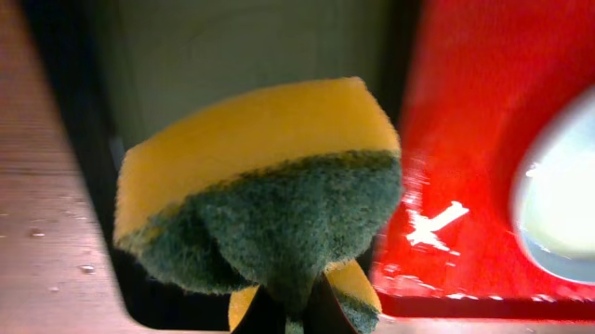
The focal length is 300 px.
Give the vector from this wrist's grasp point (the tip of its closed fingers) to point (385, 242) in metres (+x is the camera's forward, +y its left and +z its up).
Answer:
(0.154, -0.073, -0.029)

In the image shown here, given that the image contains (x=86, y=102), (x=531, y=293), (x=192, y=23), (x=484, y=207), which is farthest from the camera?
(x=531, y=293)

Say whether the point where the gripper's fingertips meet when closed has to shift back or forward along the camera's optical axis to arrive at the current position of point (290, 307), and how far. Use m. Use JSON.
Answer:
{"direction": "back", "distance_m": 0.025}

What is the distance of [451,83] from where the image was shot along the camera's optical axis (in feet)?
0.621

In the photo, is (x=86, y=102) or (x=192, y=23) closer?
(x=192, y=23)

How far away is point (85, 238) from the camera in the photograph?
253 mm

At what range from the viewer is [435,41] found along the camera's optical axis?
17.8 centimetres

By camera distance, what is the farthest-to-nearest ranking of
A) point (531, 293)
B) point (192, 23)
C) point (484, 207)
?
point (531, 293), point (484, 207), point (192, 23)

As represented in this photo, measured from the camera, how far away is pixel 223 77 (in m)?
0.189

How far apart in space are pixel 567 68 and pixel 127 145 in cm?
29.1

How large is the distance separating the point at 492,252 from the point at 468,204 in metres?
0.061

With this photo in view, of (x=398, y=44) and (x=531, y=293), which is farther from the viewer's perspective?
(x=531, y=293)

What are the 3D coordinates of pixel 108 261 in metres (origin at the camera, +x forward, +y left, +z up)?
(0.264, 0.168, -0.083)

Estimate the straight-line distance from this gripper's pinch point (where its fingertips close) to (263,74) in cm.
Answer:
13.2

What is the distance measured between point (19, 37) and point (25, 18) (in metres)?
0.014

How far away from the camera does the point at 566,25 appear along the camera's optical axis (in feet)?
0.572

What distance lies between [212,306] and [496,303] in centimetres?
26.5

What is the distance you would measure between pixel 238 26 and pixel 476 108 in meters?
0.159

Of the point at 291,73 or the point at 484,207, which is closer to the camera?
the point at 291,73

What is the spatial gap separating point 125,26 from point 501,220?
29.9cm

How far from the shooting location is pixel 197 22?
174mm

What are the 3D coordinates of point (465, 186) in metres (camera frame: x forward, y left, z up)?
(0.225, -0.125, -0.015)

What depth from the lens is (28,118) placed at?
0.204 m

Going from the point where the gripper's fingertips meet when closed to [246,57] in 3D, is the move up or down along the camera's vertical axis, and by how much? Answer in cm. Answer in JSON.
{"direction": "up", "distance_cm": 10.0}

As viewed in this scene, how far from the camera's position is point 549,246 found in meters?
0.250

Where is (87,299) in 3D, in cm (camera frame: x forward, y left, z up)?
(28.7, 20.2, -12.7)

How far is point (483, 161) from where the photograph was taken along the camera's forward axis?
8.46 inches
